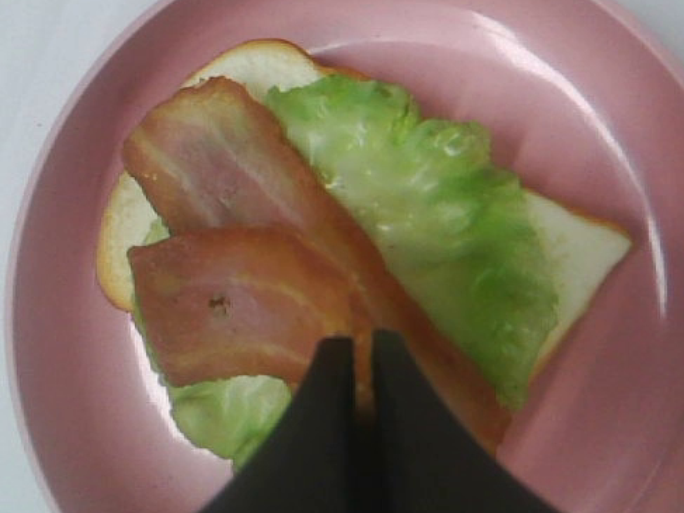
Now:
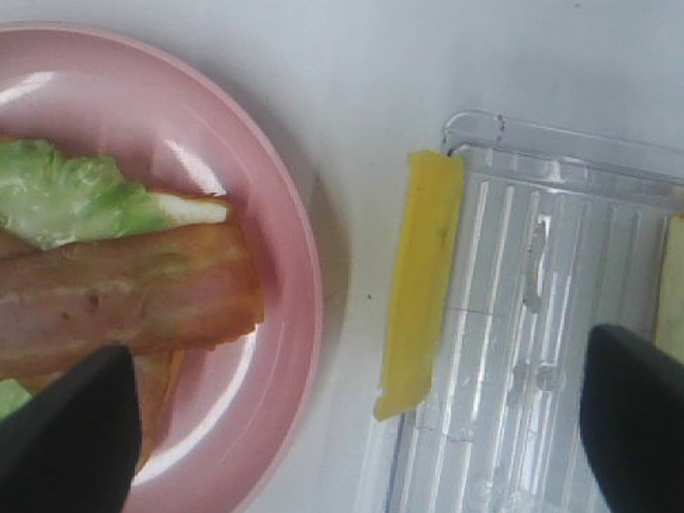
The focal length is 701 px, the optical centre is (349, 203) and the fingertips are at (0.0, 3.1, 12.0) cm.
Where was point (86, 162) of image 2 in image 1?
[450, 127]
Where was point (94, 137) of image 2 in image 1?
[455, 101]
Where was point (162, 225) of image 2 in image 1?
[529, 240]
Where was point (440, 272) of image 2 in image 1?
out of view
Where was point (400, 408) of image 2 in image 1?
out of view
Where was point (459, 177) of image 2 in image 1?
out of view
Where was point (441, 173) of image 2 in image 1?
out of view
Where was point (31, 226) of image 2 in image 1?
[358, 194]
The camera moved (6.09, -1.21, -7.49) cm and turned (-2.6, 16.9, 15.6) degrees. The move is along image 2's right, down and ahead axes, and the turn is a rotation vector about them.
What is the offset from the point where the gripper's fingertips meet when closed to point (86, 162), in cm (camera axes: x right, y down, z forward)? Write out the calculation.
In image 1: (450, 127)
Lens distortion: small
Corrected for the turn = (450, 127) rotated by (2.6, -16.9, -15.6) degrees = (215, 98)
Disparity in x = 215 - 86 = 129 px
Pixels from centre = 215 - 349 = -134 px
Depth = (focal length × move right - pixels from centre × move ahead) / disparity = (701 × 6.09 - (-134) × (-7.49)) / 129 = (4269.09 - 1003.66) / 129 = 3265.43 / 129 = 25.3 cm
Right of the camera = (x - centre x) × depth / focal length = (86 - 349) × 25.3 / 701 = -9.5 cm
Down from the camera = (y - centre y) × depth / focal length = (162 - 203) × 25.3 / 701 = -1.5 cm
Offset = (right, down, depth) - fingertips = (-9.5, -1.5, 25.3) - (0.0, 3.1, 12.0) = (-9.5, -4.6, 13.3) cm
Between the fingers? no
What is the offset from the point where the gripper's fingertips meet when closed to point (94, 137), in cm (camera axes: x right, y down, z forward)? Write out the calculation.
In image 1: (455, 101)
Lens distortion: small
Corrected for the turn = (455, 101) rotated by (2.6, -16.9, -15.6) degrees = (213, 71)
Disparity in x = 213 - 94 = 119 px
Pixels from centre = 213 - 349 = -136 px
Depth = (focal length × move right - pixels from centre × move ahead) / disparity = (701 × 6.09 - (-136) × (-7.49)) / 119 = (4269.09 - 1018.64) / 119 = 3250.45 / 119 = 27.3 cm
Right of the camera = (x - centre x) × depth / focal length = (94 - 349) × 27.3 / 701 = -9.9 cm
Down from the camera = (y - centre y) × depth / focal length = (137 - 203) × 27.3 / 701 = -2.6 cm
Offset = (right, down, depth) - fingertips = (-9.9, -2.6, 27.3) - (0.0, 3.1, 12.0) = (-9.9, -5.7, 15.3) cm
Between the fingers? no
